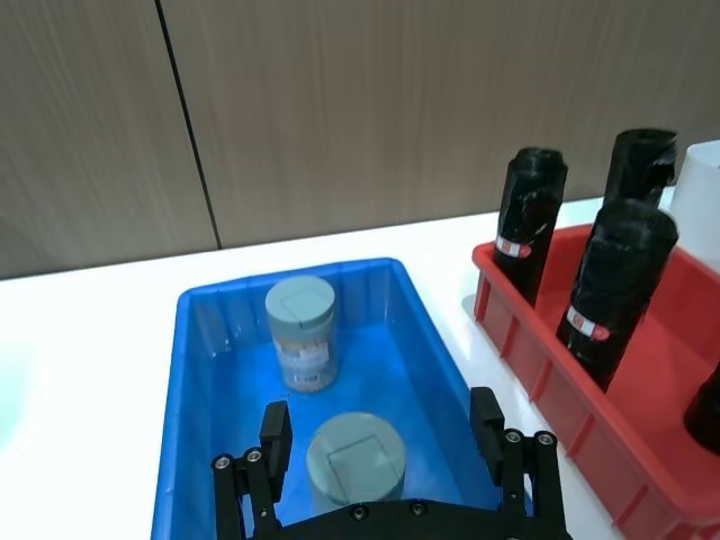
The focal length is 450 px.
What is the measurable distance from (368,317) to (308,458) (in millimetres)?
183

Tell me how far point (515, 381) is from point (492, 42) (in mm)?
330

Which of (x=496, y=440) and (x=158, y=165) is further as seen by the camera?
(x=158, y=165)

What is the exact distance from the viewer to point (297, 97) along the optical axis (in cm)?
42.8

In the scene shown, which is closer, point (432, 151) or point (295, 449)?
point (295, 449)

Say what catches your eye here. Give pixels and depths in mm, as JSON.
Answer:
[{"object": "blue box", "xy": [201, 372], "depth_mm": 311}]

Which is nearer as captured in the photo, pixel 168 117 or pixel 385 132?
pixel 168 117

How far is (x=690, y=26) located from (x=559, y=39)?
16.1 centimetres

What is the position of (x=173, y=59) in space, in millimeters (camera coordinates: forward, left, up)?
(384, 165, 180)

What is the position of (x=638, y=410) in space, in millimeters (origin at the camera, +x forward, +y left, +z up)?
(325, -204, -107)

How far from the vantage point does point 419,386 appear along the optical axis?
326 millimetres

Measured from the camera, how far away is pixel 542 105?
499mm

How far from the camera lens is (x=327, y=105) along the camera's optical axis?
439mm

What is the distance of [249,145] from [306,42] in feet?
0.367

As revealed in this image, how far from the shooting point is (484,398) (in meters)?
0.167

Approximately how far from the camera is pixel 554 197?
1.012 feet

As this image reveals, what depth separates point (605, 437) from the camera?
0.839 ft

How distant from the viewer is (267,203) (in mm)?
483
